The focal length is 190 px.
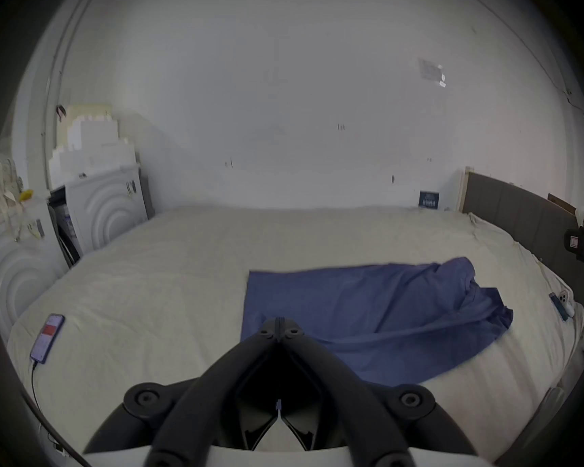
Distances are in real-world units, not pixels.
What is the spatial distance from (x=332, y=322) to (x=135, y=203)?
1.24 metres

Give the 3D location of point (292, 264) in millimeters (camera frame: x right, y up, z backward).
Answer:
(2, -85, -528)

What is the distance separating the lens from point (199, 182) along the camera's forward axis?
1.09m

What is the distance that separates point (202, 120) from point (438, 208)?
65.22 inches

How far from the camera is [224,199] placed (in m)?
1.13

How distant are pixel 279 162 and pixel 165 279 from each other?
848mm

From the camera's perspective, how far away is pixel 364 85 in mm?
844

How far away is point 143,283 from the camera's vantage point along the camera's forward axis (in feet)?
1.33

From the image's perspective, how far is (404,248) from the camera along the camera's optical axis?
60.3cm

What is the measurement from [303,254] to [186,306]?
359mm

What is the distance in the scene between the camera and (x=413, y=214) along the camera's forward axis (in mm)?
938

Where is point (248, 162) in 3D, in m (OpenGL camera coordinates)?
(-0.249, 0.414, -1.042)

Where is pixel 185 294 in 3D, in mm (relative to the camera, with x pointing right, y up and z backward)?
(-247, -144, -391)

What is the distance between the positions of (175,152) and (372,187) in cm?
124.8

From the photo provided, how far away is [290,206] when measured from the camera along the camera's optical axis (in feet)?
3.73

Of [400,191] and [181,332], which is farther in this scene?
[400,191]

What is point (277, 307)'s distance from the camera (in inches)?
14.81

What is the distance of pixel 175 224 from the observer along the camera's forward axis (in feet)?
2.60

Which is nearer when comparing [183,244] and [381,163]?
[183,244]

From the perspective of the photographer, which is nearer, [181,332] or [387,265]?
[181,332]

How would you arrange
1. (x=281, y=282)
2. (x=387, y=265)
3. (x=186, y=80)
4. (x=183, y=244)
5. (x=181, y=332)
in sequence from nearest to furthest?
(x=181, y=332), (x=281, y=282), (x=387, y=265), (x=183, y=244), (x=186, y=80)

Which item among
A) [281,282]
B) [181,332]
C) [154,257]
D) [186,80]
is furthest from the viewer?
[186,80]

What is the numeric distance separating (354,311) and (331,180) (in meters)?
0.86
